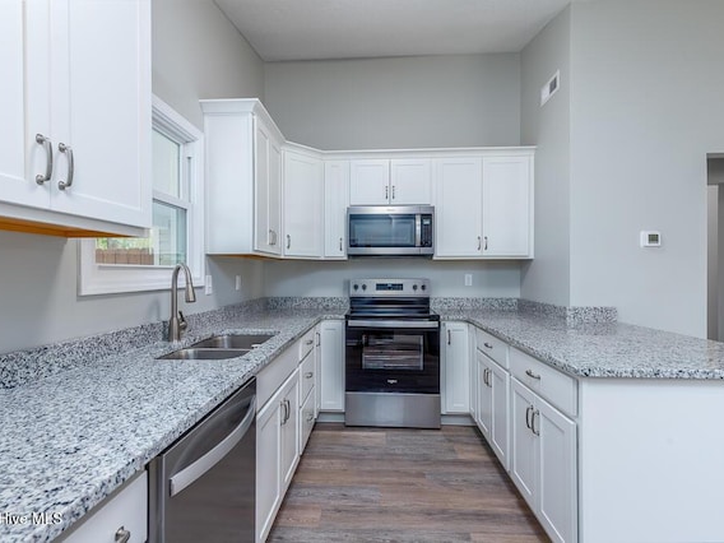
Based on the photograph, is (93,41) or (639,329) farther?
(639,329)

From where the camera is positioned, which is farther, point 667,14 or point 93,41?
point 667,14

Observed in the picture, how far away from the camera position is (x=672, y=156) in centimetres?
251

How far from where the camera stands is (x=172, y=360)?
1531 mm

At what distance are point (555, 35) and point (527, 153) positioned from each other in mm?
831

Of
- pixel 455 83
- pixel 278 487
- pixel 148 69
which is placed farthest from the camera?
pixel 455 83

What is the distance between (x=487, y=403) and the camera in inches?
104

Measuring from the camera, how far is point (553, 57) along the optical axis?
2.79 m

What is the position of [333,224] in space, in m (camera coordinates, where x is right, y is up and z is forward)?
(-0.25, 0.40, 3.30)

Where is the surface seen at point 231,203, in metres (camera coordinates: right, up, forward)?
(-0.82, 0.43, 2.36)

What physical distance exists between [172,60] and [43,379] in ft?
5.39

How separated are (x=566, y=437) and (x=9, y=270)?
2024 millimetres

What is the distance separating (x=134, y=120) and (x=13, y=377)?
0.84 m

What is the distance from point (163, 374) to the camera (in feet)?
4.12

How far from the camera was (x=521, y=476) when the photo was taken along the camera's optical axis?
199 cm

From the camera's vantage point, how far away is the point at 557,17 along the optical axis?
2734mm

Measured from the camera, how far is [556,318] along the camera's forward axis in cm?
270

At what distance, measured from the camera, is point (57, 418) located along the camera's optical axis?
2.84 feet

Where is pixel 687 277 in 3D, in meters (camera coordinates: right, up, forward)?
(2.10, -0.04, 2.52)

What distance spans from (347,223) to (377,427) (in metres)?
1.65

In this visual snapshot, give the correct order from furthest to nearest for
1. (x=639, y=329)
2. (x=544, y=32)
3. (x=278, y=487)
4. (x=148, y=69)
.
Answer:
(x=544, y=32), (x=639, y=329), (x=278, y=487), (x=148, y=69)

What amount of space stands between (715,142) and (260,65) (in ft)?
11.4

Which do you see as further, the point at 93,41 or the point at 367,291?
the point at 367,291
